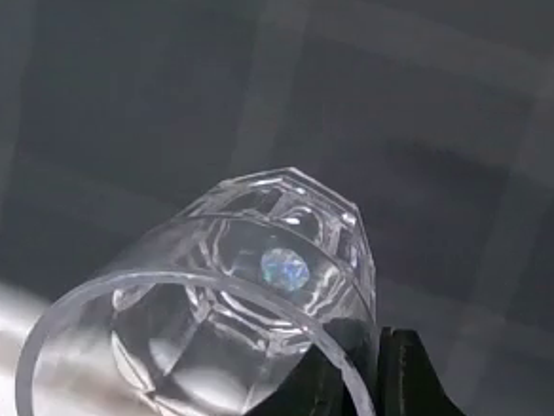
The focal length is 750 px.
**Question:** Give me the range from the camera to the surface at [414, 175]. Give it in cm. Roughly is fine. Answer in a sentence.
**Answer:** The depth of the surface at [414, 175] is 25cm.

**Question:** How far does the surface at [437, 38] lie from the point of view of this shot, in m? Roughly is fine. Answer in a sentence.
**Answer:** The camera sees the surface at [437, 38] at a depth of 0.24m.

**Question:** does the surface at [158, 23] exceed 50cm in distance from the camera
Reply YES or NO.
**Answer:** NO

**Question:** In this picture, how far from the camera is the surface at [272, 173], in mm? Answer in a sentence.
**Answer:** The camera is separated from the surface at [272, 173] by 269mm.

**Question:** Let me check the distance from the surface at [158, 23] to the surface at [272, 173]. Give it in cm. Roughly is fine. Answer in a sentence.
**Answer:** The surface at [272, 173] lies at a distance from the surface at [158, 23] of about 6cm.

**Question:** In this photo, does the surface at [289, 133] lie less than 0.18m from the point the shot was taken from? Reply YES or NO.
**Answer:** NO

